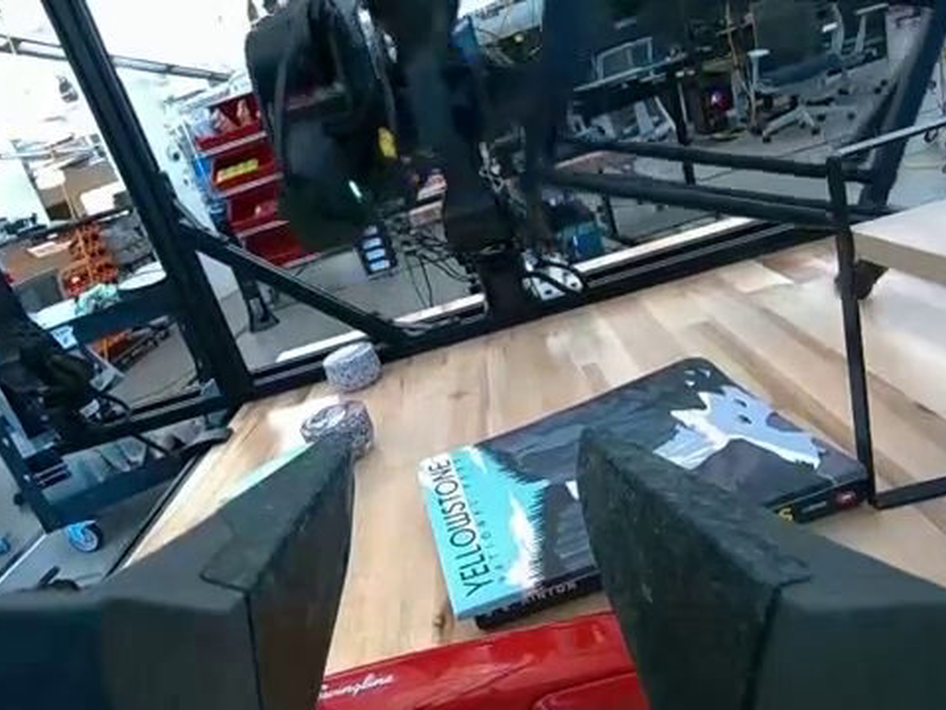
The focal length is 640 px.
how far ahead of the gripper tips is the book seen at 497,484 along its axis 25.3 cm
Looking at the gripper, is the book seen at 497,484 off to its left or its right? right
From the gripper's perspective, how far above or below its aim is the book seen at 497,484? down: 16.5 cm
